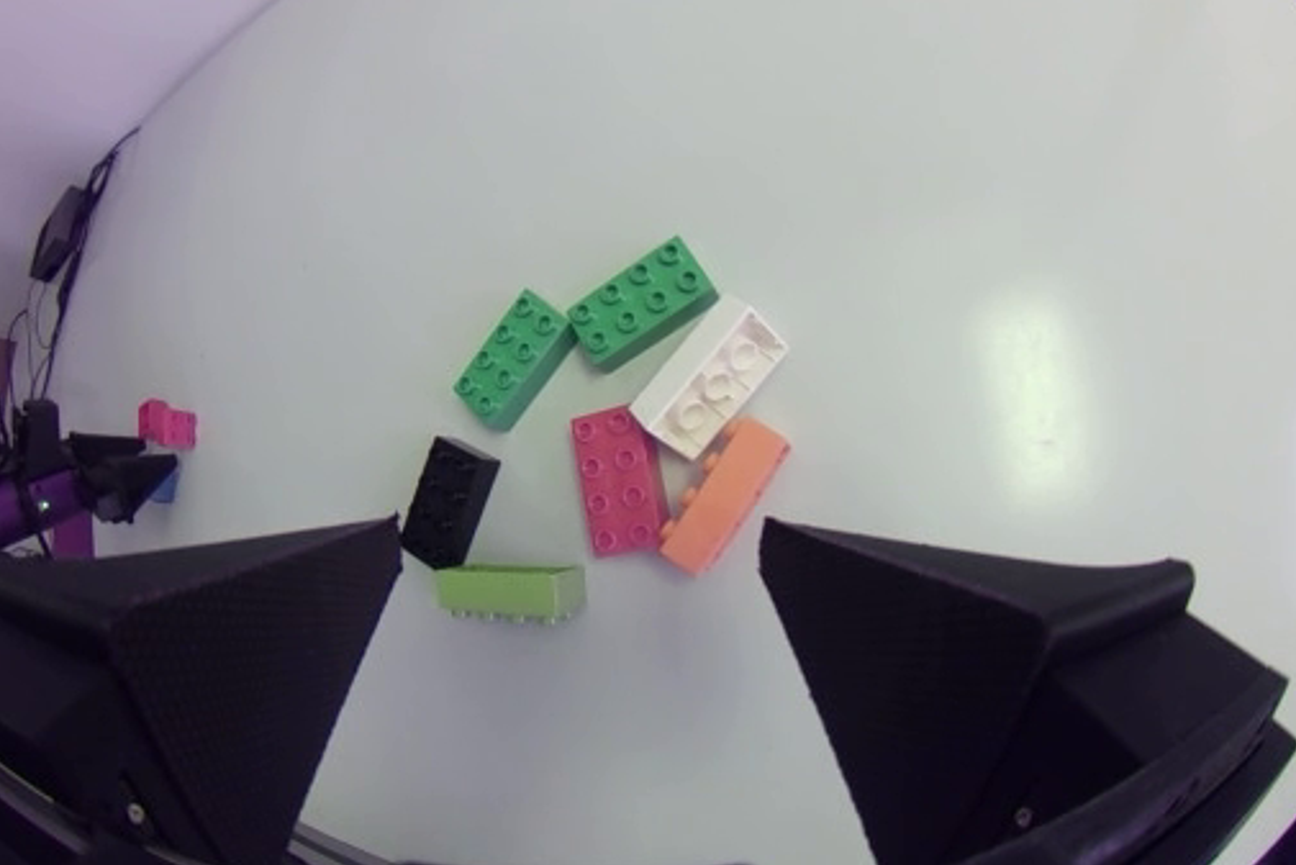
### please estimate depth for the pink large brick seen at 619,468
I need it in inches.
9.5in

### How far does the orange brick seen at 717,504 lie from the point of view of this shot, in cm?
21.4cm

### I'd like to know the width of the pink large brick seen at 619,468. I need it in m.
0.035m

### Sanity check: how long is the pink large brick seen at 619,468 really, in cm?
5.9cm

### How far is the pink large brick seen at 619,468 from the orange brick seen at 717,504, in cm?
4.6cm

